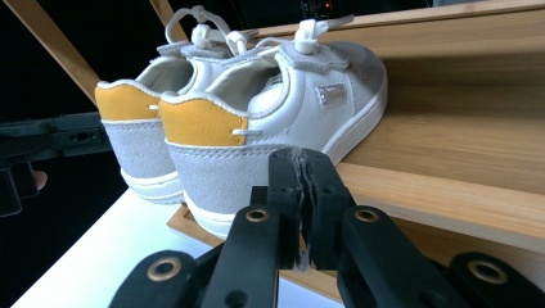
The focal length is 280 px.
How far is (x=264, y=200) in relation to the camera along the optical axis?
8.1cm

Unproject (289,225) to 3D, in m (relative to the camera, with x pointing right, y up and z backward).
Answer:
(0.005, -0.020, -0.076)

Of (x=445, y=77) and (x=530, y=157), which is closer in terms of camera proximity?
(x=530, y=157)

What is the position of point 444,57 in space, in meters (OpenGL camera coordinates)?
(0.126, 0.071, -0.203)

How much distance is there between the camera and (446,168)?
0.441 ft

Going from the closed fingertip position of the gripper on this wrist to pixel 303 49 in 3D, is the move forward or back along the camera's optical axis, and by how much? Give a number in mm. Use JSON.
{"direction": "forward", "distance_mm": 19}

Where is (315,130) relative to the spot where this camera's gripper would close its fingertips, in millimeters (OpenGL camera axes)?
(11, 17, -13)

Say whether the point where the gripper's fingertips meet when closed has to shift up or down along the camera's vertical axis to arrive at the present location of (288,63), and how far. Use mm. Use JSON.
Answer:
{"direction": "up", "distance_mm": 45}

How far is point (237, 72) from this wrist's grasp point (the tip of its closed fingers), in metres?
0.06

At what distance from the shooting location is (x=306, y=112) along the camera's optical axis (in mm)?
117

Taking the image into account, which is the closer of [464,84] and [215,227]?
[215,227]

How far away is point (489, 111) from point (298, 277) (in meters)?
0.23

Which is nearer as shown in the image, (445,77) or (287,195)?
(287,195)

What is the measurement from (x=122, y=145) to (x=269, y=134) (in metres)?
0.09

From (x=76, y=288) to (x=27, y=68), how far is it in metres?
0.87

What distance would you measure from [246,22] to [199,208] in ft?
5.31

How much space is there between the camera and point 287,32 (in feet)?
1.06

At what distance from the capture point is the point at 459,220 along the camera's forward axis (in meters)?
0.11

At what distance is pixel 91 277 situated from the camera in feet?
1.30

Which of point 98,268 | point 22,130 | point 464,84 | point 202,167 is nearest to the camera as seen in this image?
point 202,167

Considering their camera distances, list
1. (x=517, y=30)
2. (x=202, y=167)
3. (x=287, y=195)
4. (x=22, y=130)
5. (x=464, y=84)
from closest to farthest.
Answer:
1. (x=287, y=195)
2. (x=202, y=167)
3. (x=22, y=130)
4. (x=464, y=84)
5. (x=517, y=30)

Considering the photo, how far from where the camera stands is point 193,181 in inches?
4.85

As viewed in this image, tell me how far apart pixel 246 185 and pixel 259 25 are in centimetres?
165.5

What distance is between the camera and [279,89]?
12.0 cm

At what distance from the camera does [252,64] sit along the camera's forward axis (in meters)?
0.14

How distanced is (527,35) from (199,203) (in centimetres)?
24.2

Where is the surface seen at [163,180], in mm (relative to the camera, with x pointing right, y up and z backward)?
(-62, -15, -160)
